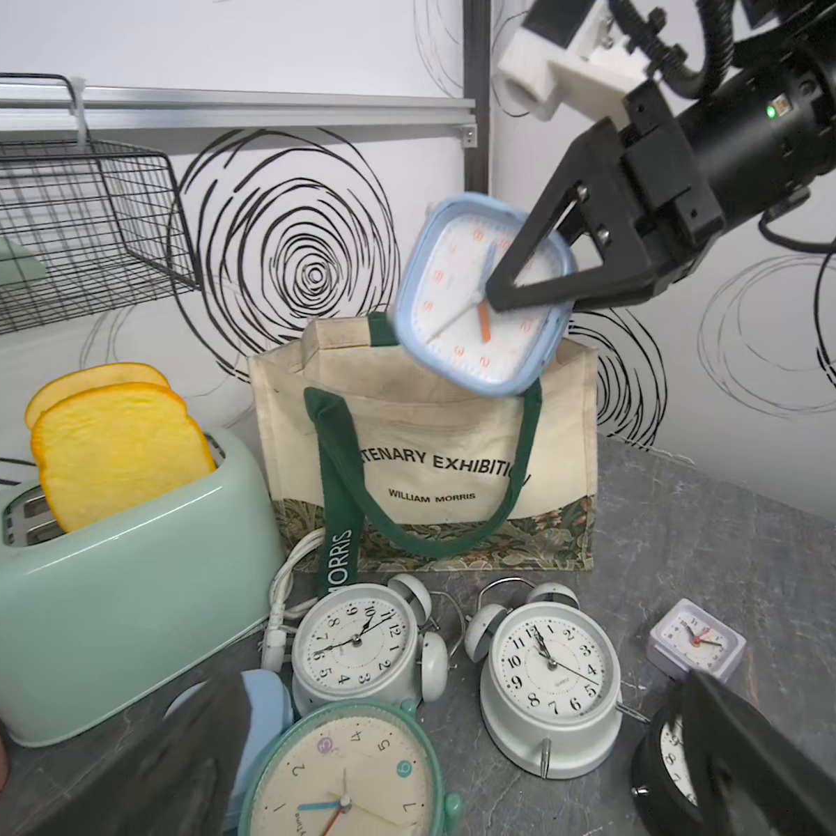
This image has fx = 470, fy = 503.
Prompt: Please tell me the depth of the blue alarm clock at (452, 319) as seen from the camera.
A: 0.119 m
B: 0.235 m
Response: B

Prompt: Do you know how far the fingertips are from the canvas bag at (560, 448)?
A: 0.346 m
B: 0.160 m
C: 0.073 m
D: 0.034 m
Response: A

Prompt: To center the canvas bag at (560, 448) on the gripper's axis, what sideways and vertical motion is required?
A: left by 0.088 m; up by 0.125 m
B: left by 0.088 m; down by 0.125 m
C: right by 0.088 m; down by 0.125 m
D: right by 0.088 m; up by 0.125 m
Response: C

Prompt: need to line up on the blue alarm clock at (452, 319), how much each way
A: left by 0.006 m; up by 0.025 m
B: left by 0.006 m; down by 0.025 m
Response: A

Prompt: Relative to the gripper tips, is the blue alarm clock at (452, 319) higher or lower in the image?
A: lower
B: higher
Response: B

